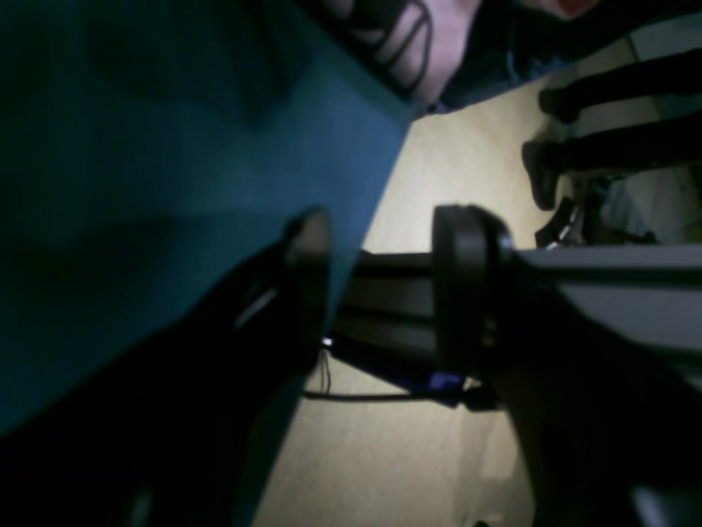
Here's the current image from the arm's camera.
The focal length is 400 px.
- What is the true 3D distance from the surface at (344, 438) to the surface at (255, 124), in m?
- That's roughly 1.060 meters.
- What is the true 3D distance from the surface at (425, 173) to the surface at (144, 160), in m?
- That's roughly 1.196 meters.
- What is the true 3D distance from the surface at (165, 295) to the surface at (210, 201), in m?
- That's roughly 0.026 meters.
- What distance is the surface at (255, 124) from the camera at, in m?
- The camera is 0.111 meters from the surface at (255, 124).
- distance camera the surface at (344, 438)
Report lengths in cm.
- About 104.7 centimeters.
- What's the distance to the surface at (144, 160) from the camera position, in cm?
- 9.7 centimeters, roughly.
